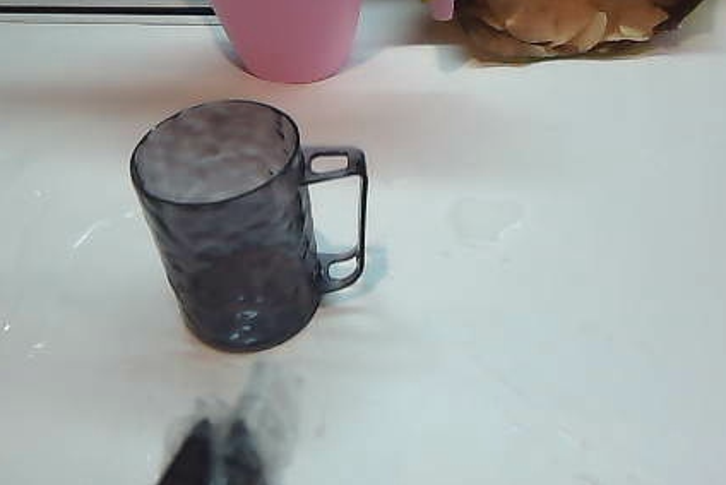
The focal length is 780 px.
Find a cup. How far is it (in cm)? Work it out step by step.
Position in the image: (225, 173)
Edge pixels: (223, 102), (306, 324)
Apparent span = √((306 - 223)² + (324 - 102)²) = 237 px
Real span ≈ 11.4 cm
Depth = focal length · real span / apparent span = 780 · 11.4 / 237 = 37.5 cm
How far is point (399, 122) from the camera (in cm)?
50.7
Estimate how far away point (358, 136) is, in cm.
50.1
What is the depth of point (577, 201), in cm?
42.5
